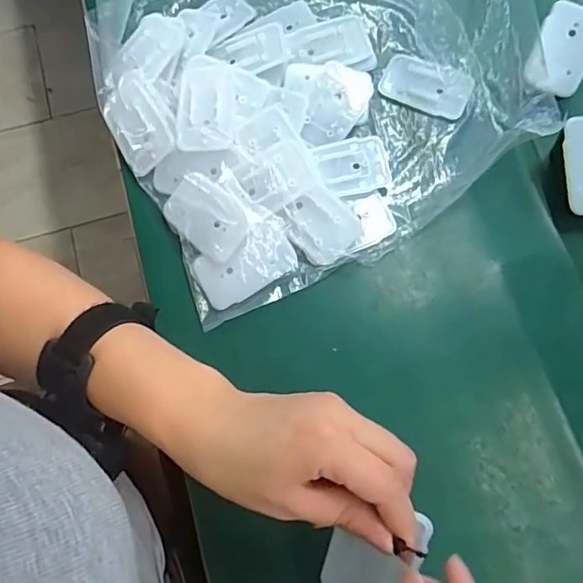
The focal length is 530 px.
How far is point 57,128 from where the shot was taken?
1.197 m

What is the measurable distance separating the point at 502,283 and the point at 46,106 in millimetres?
1179

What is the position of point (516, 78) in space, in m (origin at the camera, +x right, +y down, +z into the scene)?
(0.150, -0.142, 0.352)

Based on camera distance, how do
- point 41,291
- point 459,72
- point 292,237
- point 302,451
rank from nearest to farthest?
point 302,451 → point 41,291 → point 292,237 → point 459,72

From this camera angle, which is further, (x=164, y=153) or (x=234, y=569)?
(x=164, y=153)

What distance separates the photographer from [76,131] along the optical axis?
1.188m

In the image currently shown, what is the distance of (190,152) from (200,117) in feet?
0.087

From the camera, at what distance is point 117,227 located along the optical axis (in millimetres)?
1161

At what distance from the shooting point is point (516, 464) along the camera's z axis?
1.125ft

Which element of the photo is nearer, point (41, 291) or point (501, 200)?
point (41, 291)

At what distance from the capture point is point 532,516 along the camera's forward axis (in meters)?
0.334

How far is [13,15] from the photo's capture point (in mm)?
1281

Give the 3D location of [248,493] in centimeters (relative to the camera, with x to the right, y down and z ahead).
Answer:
(-2.1, 9.8, 26.0)

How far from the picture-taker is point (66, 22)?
4.083ft

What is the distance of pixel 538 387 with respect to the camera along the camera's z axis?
35.8 cm

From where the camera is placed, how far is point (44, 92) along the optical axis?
122.0 centimetres

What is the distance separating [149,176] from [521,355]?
29.7 centimetres

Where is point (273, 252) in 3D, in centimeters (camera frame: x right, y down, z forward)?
(-1.3, -2.7, 36.8)

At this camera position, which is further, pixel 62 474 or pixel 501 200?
pixel 501 200

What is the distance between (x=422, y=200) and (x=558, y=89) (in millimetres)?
131

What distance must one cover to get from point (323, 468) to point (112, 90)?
0.322 meters

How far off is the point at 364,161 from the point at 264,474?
239 millimetres

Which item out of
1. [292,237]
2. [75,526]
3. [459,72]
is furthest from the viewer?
[459,72]
